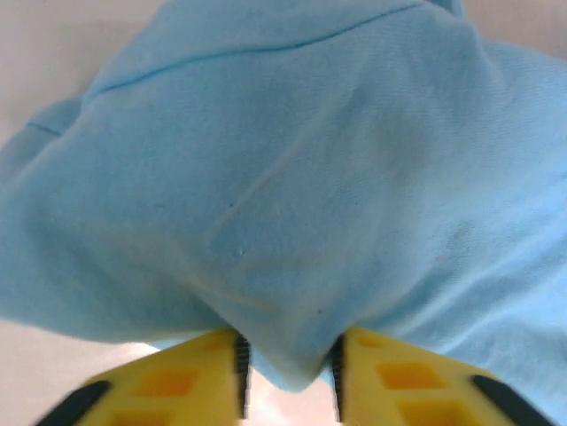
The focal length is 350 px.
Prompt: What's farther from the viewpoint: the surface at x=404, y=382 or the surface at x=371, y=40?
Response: the surface at x=371, y=40

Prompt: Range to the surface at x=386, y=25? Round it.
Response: 9cm

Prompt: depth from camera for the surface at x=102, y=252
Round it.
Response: 9cm

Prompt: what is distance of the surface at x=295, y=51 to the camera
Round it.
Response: 9cm

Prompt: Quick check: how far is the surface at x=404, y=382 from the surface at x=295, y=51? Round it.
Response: 8cm

